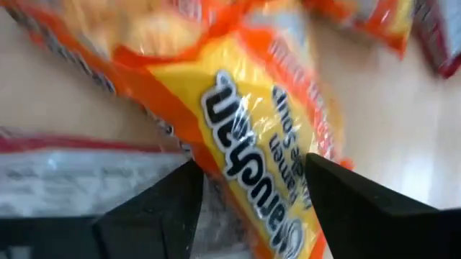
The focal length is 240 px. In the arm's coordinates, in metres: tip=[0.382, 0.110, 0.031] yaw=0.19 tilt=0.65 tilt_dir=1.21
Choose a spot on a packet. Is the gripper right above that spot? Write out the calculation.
Packet: pixel (382, 17)
Where the gripper would land: (252, 170)
Gap right in the image ≈ 0.127 m
Gap up in the image ≈ 0.123 m
Image right, in the arm's axes = (cos(yaw), sin(yaw)) = (cos(0.19), sin(0.19)) = (0.982, 0.189)
Image up, in the arm's axes = (-sin(yaw), cos(yaw)) = (-0.189, 0.982)
Move = gap right × image right + gap up × image up = 0.127 × (0.982, 0.189) + 0.123 × (-0.189, 0.982) = (0.101, 0.145) m
New position = tip + move = (0.382, 0.110) + (0.101, 0.145) = (0.483, 0.255) m
Distance to move = √(0.101² + 0.145²) = 0.177 m
Lined up (within 0.02 m)? 0.177 ≥ 0.02, so no
